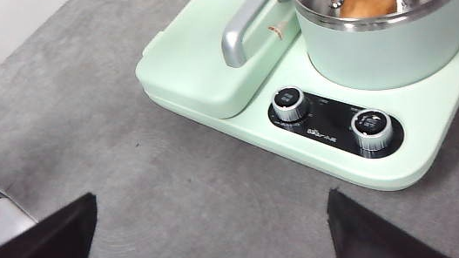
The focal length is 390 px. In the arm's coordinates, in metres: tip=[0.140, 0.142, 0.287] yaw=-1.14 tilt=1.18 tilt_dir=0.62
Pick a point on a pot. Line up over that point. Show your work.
Pot: at (379, 46)
Spot straight below the gripper: below the picture
Gap right in the picture ~ 0.092 m
Gap up in the picture ~ 0.215 m
Picture right, in the arm's axes = (cos(yaw), sin(yaw)) = (cos(-1.14), sin(-1.14)) = (0.418, -0.909)
Picture up, in the arm's axes = (-sin(yaw), cos(yaw)) = (0.909, 0.418)
Move = gap right * picture right + gap up * picture up = 0.092 * (0.418, -0.909) + 0.215 * (0.909, 0.418) = (0.234, 0.006) m
Target = tip + move = (0.140, 0.142) + (0.234, 0.006) = (0.374, 0.148) m
Length of the move = sqrt(0.234**2 + 0.006**2) = 0.234 m
Lined up already (within 0.02 m)? 0.234 >= 0.02, so no
